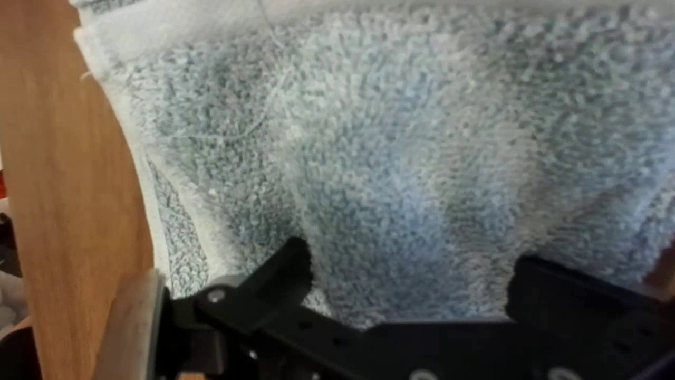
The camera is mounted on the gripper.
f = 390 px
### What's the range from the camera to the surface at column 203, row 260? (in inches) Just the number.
6.1

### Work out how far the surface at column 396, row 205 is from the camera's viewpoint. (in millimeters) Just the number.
131

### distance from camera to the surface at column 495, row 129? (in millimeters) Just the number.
120

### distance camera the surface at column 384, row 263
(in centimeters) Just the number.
14.0

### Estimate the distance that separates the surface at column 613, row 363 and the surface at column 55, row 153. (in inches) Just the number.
7.9

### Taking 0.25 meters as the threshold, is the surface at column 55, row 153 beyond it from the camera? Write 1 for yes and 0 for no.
0

